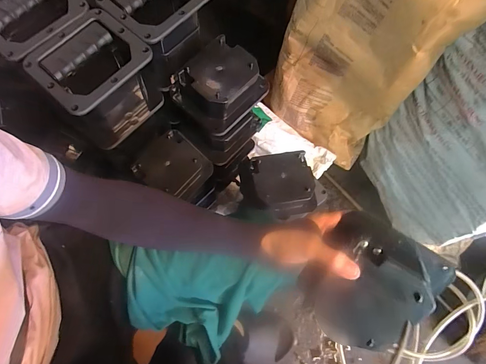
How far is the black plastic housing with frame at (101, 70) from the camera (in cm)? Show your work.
Endpoints: (61, 30), (143, 125)
Physical size: about 20.5 cm
Size in pixels = sqrt((143 - 61)^2 + (125 - 30)^2) = 125 px
Focal length: about 300 px
Depth = focal length * physical size / size in pixels = 300 * 20.5 / 125 = 49.2 cm
